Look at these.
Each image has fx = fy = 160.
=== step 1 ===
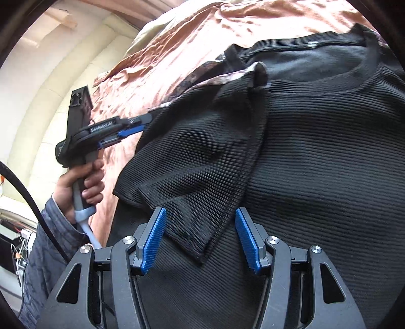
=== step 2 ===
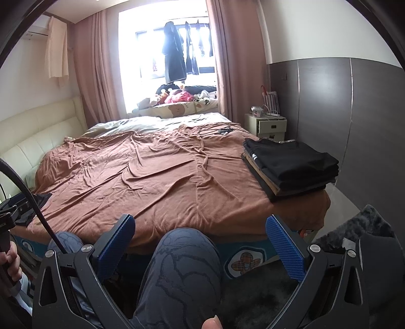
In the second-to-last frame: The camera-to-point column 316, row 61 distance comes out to 89 millimetres.
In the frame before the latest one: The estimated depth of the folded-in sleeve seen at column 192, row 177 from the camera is 142 millimetres.
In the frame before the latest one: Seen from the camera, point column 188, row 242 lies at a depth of 121 millimetres.
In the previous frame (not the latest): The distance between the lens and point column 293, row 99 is 101 millimetres.
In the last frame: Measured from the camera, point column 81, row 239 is 312 millimetres away.
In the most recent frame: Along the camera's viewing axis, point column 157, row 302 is 153 millimetres out.
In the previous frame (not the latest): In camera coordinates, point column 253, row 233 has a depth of 83 millimetres.
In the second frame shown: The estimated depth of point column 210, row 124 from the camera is 1070 millimetres.
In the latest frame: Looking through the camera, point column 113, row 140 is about 1007 millimetres away.
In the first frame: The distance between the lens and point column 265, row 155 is 112 millimetres.
